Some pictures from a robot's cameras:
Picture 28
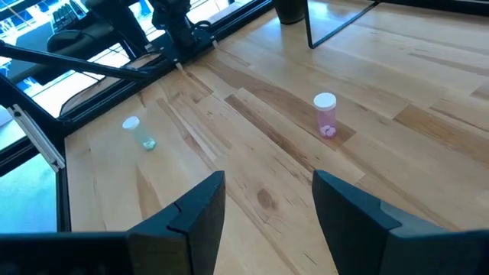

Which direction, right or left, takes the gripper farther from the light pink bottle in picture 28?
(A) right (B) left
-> B
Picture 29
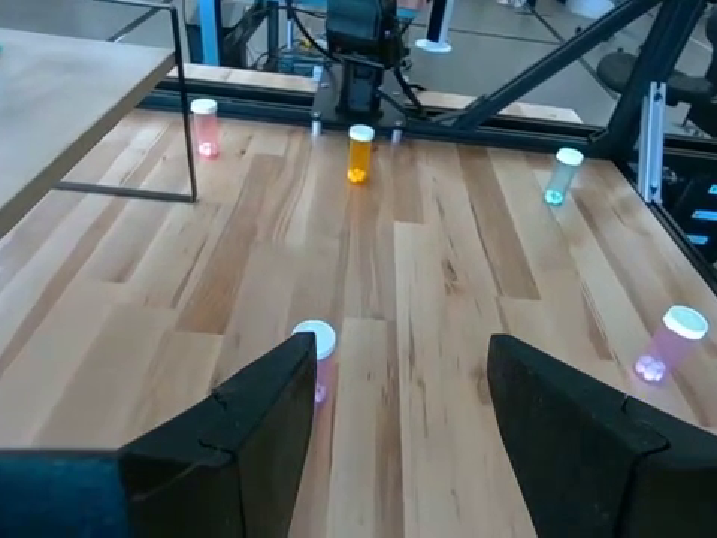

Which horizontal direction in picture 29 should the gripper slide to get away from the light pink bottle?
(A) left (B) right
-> A
